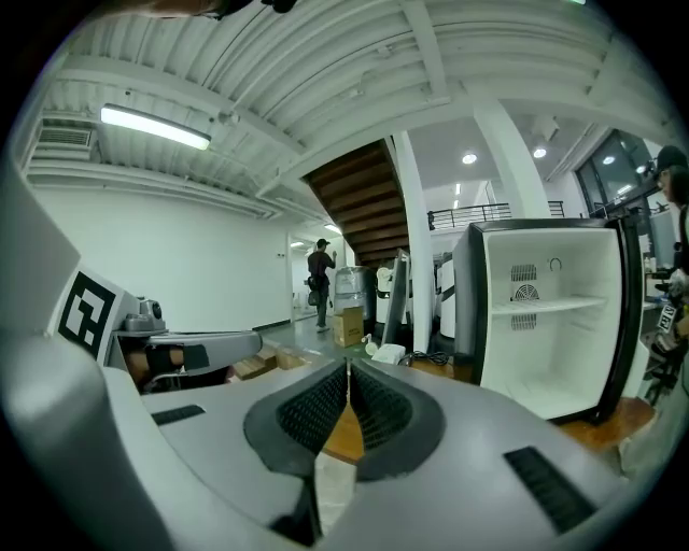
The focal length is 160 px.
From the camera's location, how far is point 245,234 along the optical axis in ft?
11.368

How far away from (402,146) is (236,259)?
378.0cm

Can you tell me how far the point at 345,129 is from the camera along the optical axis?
1744mm

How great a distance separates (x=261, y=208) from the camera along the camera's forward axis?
319.5 centimetres

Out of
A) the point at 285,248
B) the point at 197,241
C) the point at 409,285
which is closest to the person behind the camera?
the point at 409,285

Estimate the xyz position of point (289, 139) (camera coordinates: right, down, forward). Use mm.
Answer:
(-803, -2057, 1903)

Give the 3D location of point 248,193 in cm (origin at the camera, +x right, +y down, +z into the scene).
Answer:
(-217.5, -195.8, 316.3)

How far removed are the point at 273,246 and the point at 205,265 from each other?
69.33 inches

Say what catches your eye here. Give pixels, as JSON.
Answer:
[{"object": "open fridge", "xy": [544, 319]}]

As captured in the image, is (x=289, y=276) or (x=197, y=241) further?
(x=289, y=276)

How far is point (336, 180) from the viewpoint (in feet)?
9.149

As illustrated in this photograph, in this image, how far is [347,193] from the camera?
2970mm

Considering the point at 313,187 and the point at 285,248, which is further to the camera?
the point at 285,248

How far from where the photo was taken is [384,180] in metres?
2.553

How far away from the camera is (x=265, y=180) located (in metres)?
2.821

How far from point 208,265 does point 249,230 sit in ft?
4.088

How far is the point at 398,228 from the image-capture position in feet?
10.621

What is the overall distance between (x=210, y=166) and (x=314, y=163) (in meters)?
1.960
